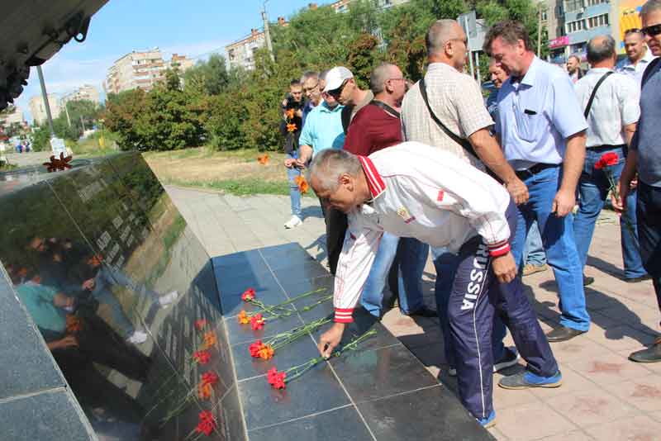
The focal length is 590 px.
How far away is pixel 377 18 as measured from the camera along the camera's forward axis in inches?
2212

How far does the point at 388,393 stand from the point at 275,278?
197cm

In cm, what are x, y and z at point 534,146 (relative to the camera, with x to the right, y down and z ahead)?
(123, -45, 358)

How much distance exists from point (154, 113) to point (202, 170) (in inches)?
353

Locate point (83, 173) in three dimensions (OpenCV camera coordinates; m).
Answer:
(-1.34, -0.26, 3.23)

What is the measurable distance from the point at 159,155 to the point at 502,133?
22.3 meters

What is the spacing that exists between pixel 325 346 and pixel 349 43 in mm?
19102

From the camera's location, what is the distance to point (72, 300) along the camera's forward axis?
1804 millimetres

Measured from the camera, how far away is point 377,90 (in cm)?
401

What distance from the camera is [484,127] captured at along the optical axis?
310 cm

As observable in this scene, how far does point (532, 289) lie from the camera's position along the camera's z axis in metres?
4.75

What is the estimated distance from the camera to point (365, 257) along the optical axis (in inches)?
109

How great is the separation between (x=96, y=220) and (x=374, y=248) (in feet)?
4.19

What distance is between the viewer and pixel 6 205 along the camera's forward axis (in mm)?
2010

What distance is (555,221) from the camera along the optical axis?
360cm

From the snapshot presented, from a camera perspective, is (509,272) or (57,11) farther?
(57,11)

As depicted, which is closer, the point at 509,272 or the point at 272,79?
the point at 509,272

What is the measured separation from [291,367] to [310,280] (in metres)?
1.37

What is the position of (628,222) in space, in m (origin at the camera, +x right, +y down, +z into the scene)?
(2.05, 0.01, 4.10)

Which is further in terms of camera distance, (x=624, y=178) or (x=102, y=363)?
(x=624, y=178)

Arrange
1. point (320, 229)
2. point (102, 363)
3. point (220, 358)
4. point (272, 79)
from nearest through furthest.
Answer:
point (102, 363), point (220, 358), point (320, 229), point (272, 79)

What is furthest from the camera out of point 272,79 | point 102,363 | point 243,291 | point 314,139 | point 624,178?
point 272,79

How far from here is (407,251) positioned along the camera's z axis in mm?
4371
